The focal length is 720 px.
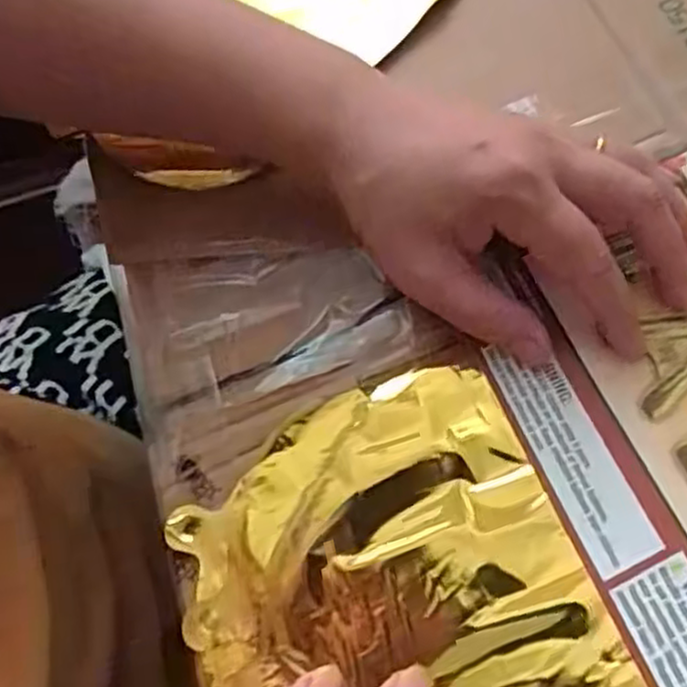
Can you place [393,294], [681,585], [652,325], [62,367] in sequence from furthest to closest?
[62,367] > [393,294] > [652,325] > [681,585]

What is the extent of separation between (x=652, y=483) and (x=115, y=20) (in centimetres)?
26.1

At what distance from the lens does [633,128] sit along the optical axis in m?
0.30

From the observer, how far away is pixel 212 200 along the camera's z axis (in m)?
0.33

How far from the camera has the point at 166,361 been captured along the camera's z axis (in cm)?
30.8

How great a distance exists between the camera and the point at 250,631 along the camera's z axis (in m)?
0.27

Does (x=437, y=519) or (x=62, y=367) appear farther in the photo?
(x=62, y=367)

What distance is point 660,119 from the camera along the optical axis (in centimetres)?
30.2

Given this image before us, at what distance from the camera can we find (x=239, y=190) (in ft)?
1.08

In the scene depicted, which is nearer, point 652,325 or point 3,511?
point 652,325

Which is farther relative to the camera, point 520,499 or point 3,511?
point 3,511

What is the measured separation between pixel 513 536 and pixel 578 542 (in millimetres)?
22

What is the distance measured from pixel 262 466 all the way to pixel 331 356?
0.05 metres

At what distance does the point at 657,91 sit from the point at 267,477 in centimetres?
24.0

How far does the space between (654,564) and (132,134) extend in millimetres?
259

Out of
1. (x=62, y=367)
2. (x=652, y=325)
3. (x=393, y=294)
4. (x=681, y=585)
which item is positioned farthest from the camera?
(x=62, y=367)

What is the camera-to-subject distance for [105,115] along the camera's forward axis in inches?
12.12

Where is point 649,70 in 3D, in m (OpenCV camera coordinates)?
(0.147, -0.131, 0.319)

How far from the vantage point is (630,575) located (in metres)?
0.24

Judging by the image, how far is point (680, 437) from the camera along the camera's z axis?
0.815 ft

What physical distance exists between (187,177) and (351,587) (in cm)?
18.8

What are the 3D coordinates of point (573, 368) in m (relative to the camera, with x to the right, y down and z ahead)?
(0.085, 0.009, 0.264)

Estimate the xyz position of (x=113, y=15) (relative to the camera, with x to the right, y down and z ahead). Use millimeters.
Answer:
(-86, -125, 279)
